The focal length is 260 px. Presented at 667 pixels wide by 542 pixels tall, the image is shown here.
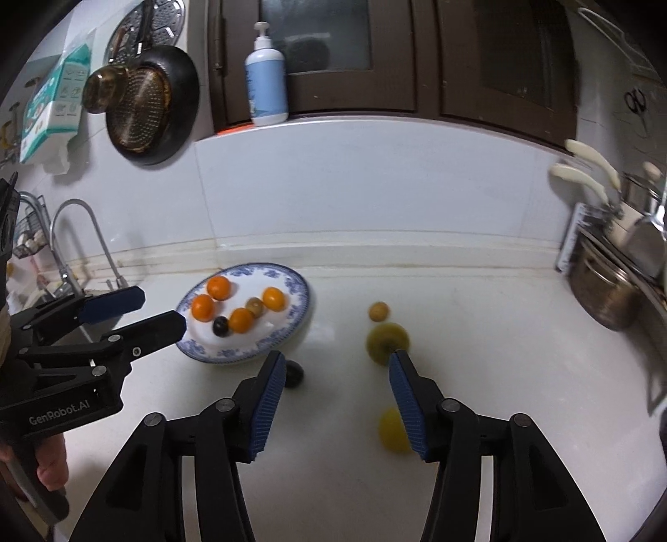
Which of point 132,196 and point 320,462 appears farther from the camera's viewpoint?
point 132,196

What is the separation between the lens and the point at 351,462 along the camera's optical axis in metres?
0.19

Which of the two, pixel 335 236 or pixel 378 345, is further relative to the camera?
pixel 335 236

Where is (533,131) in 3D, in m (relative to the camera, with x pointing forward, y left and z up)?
(0.322, -0.384, 0.303)

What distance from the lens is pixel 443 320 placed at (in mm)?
328

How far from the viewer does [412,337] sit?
0.31 metres

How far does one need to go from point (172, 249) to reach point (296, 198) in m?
0.29

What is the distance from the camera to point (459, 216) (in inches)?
15.32

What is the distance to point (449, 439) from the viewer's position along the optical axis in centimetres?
6.2

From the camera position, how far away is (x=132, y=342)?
0.297 feet

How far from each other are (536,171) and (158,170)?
675 millimetres

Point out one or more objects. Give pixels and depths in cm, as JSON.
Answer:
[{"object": "blue-and-white plate", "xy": [298, 321], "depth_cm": 32.0}, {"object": "yellow fruit", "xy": [392, 430], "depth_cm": 18.3}, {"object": "dark fruit", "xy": [294, 373], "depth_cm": 24.9}, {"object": "small brown fruit", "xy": [378, 312], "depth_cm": 32.4}, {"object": "green fruit", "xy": [386, 343], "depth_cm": 25.7}]

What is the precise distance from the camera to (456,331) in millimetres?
310

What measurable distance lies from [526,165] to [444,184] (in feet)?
0.55

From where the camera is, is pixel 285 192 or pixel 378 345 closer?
pixel 378 345

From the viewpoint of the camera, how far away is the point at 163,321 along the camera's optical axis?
11.1 centimetres

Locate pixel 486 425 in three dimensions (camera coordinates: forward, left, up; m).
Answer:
(0.067, -0.051, -0.047)

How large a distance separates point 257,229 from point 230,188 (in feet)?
0.28
